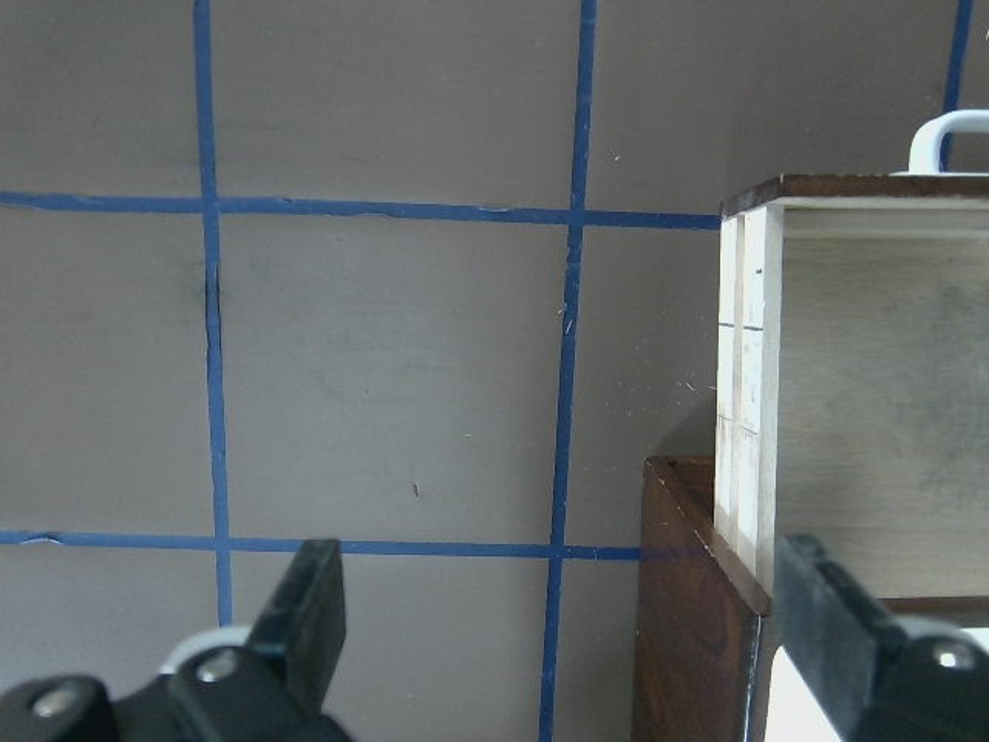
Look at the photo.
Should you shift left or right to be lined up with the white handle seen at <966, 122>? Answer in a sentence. The side of the gripper that the white handle seen at <966, 122> is on is the right.
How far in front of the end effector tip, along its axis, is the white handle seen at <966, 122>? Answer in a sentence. The forward offset of the white handle seen at <966, 122> from the gripper's fingertips along the tool axis is 20.5 cm.
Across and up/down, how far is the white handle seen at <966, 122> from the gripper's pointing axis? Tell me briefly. It's 19.6 cm right and 11.4 cm up.
